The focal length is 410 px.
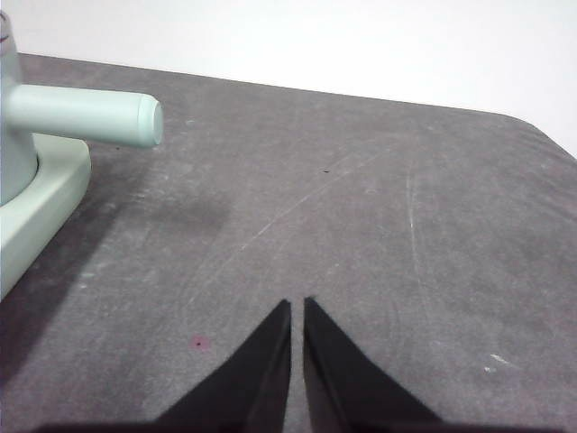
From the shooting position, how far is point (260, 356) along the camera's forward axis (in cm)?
8.7

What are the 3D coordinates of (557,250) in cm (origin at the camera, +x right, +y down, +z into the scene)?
(25.0, 3.4, 39.0)

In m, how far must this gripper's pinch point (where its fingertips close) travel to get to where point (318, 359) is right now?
0.036

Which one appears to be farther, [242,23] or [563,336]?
[242,23]

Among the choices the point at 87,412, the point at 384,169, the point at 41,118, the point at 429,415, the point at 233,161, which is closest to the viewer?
the point at 429,415

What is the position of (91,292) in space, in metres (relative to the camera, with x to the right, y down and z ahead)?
(-0.134, 0.051, 0.267)

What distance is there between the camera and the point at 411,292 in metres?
0.311

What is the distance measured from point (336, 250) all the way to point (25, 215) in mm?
220

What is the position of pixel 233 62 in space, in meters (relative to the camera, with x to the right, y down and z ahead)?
(-0.103, -0.253, 0.677)

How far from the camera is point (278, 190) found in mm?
408

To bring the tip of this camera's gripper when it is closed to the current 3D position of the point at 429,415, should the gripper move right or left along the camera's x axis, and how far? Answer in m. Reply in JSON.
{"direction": "right", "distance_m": 0.021}

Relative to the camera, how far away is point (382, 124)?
2.006ft

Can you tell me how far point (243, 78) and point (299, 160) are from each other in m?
0.291

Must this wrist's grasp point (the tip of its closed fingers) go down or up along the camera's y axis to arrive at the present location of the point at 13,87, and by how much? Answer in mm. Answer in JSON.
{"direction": "up", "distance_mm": 101}

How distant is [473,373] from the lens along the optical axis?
10.14 inches

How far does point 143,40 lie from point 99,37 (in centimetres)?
6.9

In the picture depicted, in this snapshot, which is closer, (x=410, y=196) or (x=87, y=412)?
(x=87, y=412)

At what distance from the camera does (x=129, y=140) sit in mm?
237

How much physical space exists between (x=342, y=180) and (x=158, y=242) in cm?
21.1

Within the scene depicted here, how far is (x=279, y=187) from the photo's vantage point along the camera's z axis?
1.358ft

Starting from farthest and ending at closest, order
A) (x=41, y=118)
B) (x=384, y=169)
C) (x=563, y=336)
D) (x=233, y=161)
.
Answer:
(x=384, y=169) > (x=233, y=161) > (x=563, y=336) > (x=41, y=118)

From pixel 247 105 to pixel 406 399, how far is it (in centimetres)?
56.2

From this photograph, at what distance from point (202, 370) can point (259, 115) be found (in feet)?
1.331

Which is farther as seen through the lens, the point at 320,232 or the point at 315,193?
the point at 315,193

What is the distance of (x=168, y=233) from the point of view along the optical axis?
0.328 meters

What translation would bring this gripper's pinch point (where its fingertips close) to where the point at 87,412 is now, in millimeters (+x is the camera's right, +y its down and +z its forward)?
(-105, 69, 81)

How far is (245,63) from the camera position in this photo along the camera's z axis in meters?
0.679
